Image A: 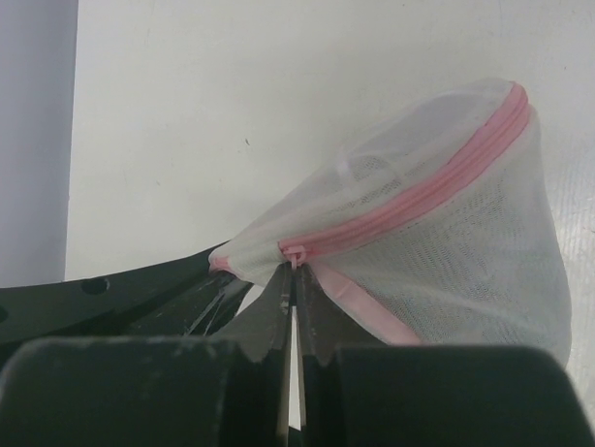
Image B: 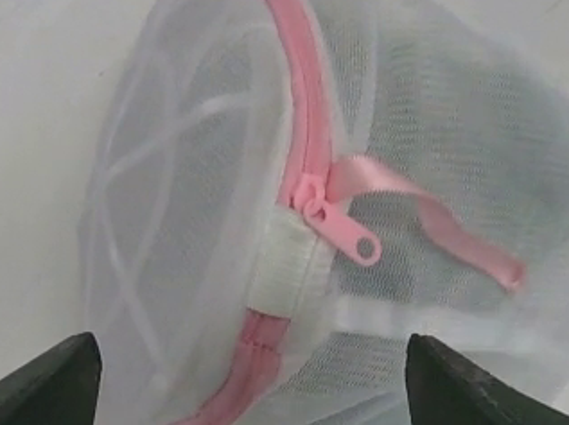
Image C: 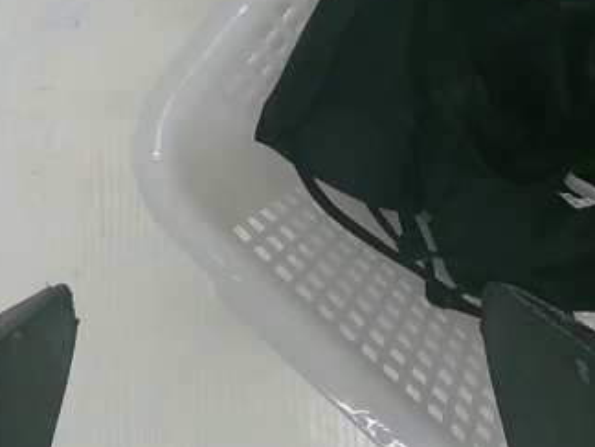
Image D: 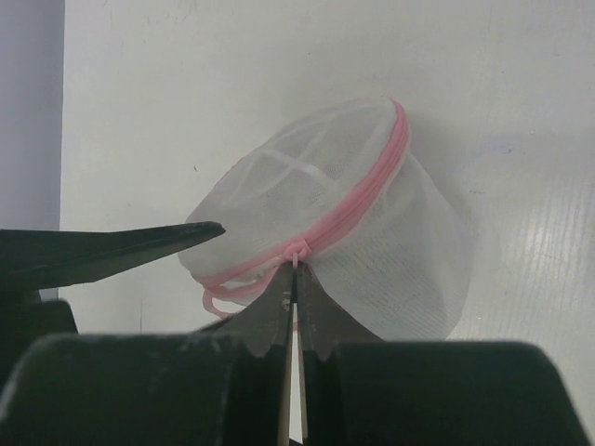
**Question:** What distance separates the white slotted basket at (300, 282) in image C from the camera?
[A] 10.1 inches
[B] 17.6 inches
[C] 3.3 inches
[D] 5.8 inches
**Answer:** A

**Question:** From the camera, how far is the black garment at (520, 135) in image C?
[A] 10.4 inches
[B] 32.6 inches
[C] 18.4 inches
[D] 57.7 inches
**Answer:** A

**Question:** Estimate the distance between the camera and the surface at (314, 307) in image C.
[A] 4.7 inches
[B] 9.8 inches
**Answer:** B

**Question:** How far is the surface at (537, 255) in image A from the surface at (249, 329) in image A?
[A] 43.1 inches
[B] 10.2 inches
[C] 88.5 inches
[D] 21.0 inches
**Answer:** B

